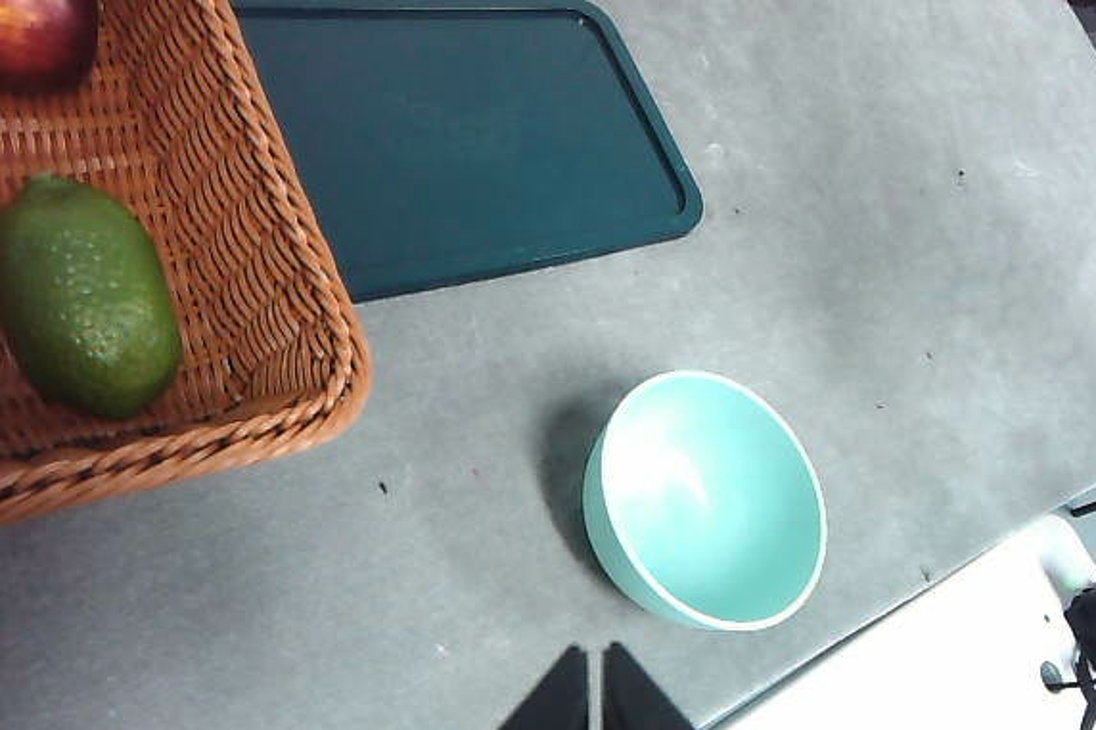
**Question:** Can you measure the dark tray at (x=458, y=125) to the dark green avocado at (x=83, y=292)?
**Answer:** approximately 23.8 cm

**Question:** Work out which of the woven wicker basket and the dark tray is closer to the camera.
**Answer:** the woven wicker basket

